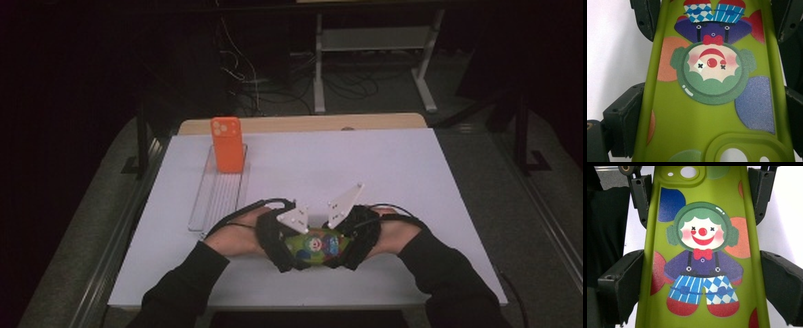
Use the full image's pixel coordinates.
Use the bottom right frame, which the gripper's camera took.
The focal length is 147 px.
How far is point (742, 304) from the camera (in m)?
0.076
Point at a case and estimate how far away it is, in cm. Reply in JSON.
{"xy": [702, 249], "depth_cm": 8.6}
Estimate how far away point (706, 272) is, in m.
0.081
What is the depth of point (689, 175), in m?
0.101
